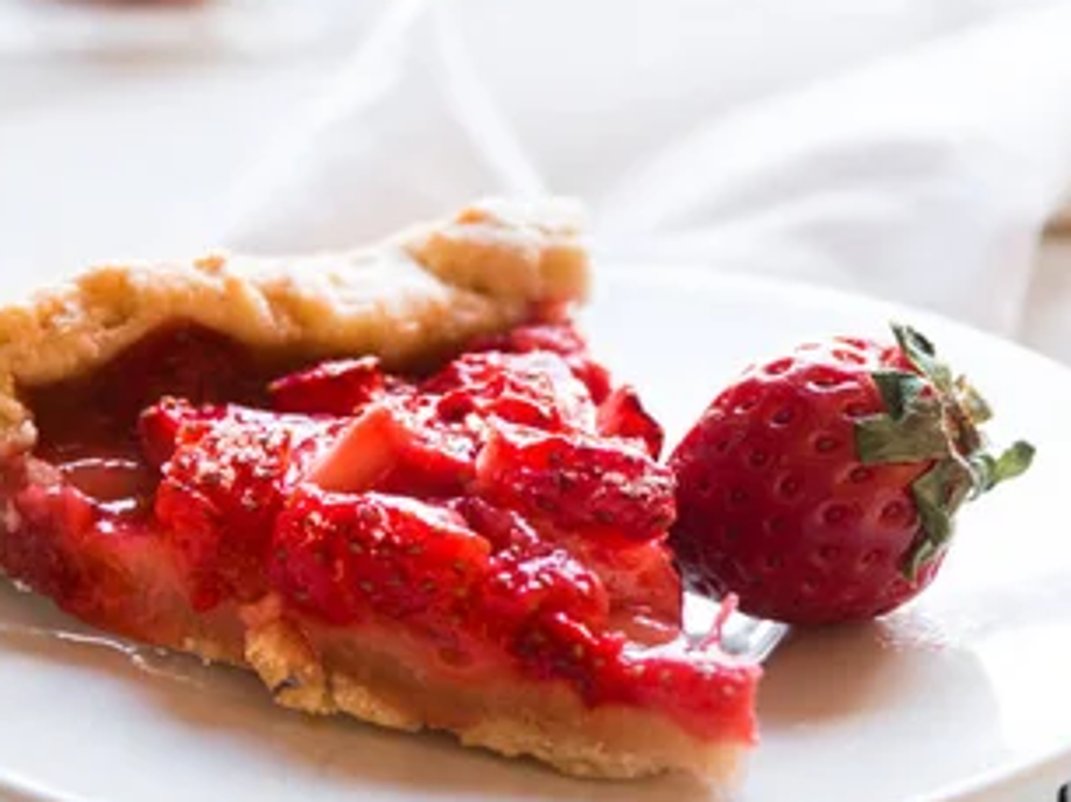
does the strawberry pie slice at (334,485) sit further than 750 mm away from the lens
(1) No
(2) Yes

1

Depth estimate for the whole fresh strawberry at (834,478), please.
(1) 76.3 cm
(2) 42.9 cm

2

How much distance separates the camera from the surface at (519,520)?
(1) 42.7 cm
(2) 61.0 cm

1

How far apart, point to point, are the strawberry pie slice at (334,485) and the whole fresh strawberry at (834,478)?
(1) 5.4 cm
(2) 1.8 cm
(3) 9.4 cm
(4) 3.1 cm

1

